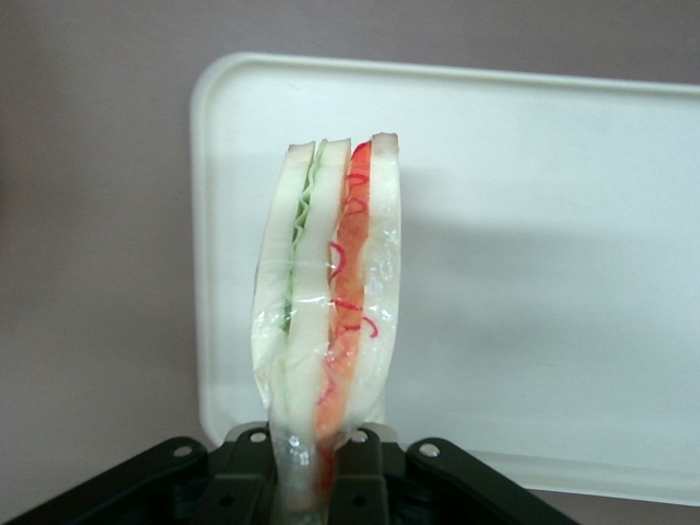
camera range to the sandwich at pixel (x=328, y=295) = 130 mm
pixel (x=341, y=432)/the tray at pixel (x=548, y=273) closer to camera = pixel (x=341, y=432)
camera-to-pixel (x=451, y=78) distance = 238 mm
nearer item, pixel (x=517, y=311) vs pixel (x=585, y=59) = pixel (x=585, y=59)
